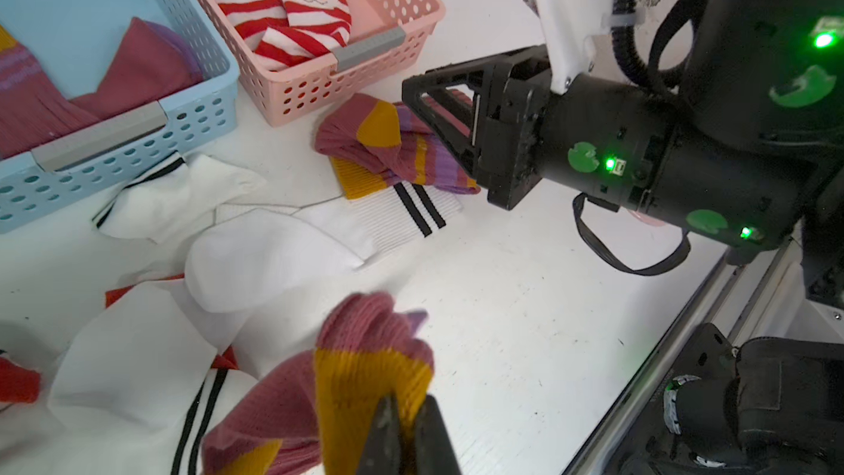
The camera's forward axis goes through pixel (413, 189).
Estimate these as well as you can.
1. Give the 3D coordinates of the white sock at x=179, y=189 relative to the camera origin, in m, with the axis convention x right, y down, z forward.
(-0.183, 0.001, 0.321)
